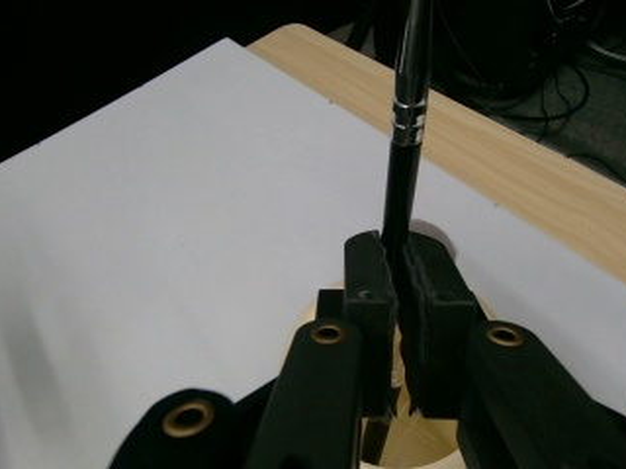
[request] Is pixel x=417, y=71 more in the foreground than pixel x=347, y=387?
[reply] No
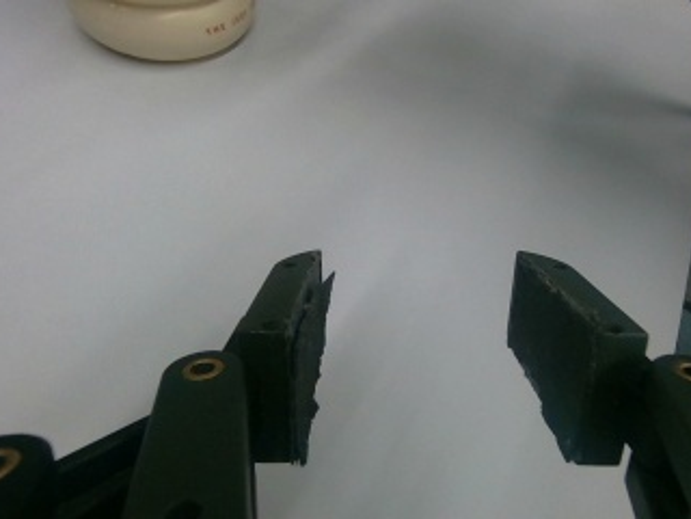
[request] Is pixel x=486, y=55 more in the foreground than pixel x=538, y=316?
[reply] No
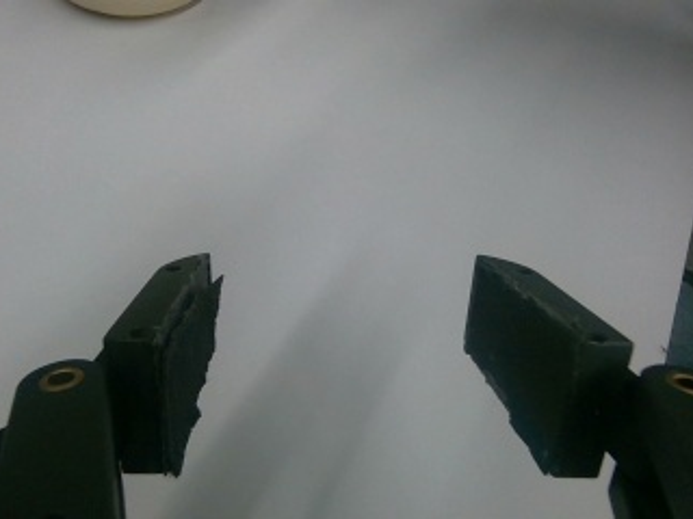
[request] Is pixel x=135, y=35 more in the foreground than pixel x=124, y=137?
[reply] No
